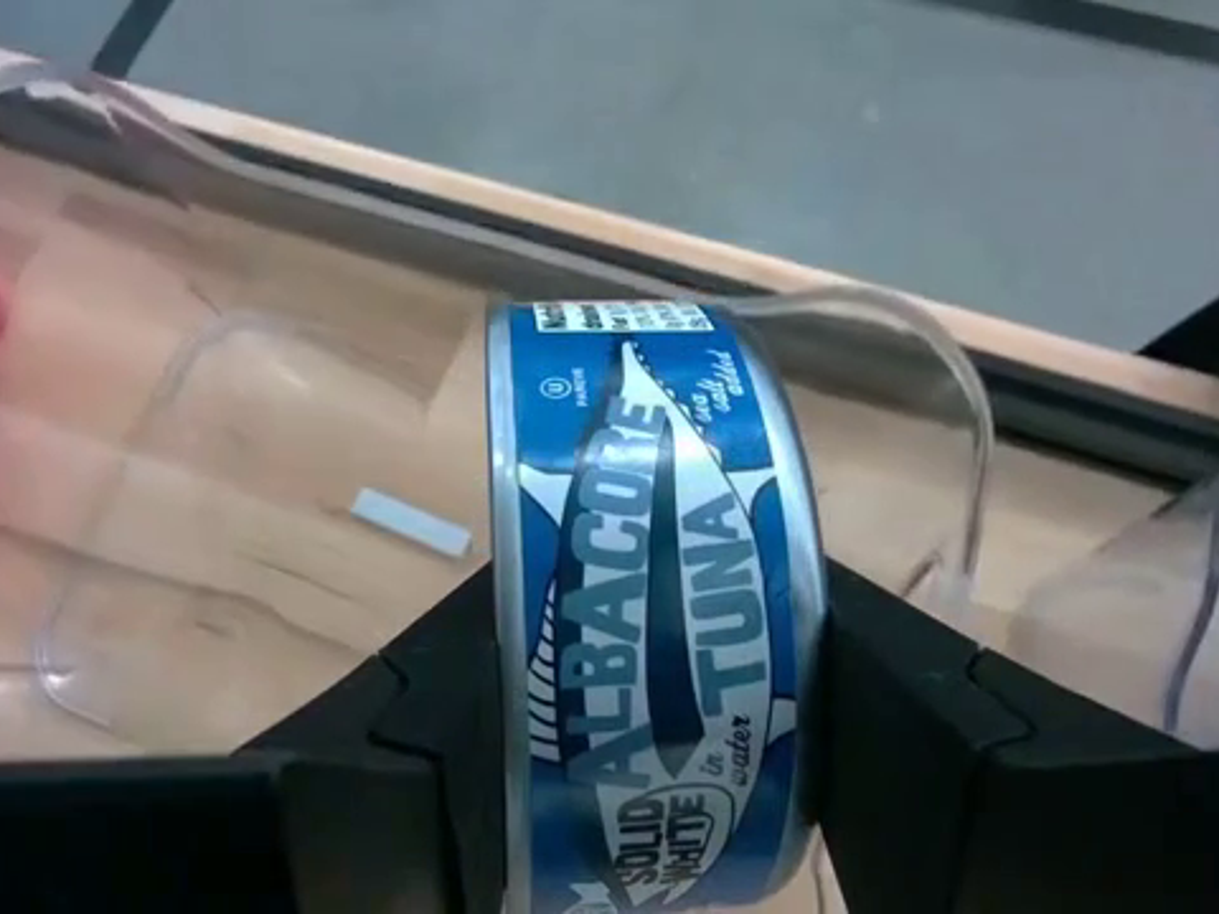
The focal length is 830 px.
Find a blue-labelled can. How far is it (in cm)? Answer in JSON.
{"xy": [653, 498], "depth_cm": 8.3}
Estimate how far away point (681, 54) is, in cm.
135.7
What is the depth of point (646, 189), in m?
1.277
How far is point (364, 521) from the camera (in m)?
0.272
